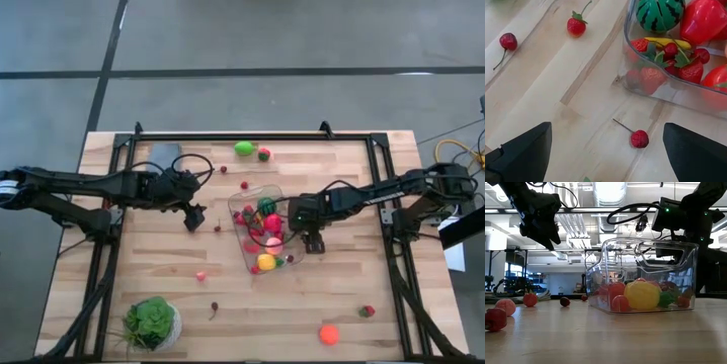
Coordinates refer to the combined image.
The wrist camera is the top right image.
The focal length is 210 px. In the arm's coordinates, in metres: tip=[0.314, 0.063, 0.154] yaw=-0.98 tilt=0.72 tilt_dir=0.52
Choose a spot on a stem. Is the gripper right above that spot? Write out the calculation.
Stem: at (623, 126)
Going straight down, the gripper lands at: (591, 156)
Error right in the image: about 0.042 m
Error up in the image: about 0.036 m
Image right, in the arm's axes = (cos(yaw), sin(yaw)) = (cos(-0.98), sin(-0.98)) = (0.557, -0.830)
Image up, in the arm's axes = (-sin(yaw), cos(yaw)) = (0.830, 0.557)
Move = error right * image right + error up * image up = 0.042 * (0.557, -0.830) + 0.036 * (0.830, 0.557) = (0.053, -0.015) m
Goal = tip + move = (0.314, 0.063) + (0.053, -0.015) = (0.367, 0.048) m
Distance to move = sqrt(0.053^2 + (-0.015)^2) = 0.055 m
Lined up (within 0.02 m)? 0.055 >= 0.02, so no
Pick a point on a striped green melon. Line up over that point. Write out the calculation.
Striped green melon: at (660, 7)
Going straight down, the gripper lands at: (591, 156)
Error right in the image: about 0.082 m
Error up in the image: about 0.170 m
Image right, in the arm's axes = (cos(yaw), sin(yaw)) = (cos(-0.98), sin(-0.98)) = (0.557, -0.830)
Image up, in the arm's axes = (-sin(yaw), cos(yaw)) = (0.830, 0.557)
Move = error right * image right + error up * image up = 0.082 * (0.557, -0.830) + 0.170 * (0.830, 0.557) = (0.187, 0.027) m
Goal = tip + move = (0.314, 0.063) + (0.187, 0.027) = (0.501, 0.090) m
Distance to move = sqrt(0.187^2 + 0.027^2) = 0.189 m
Lined up before the move (within 0.02 m)? 0.189 >= 0.02, so no
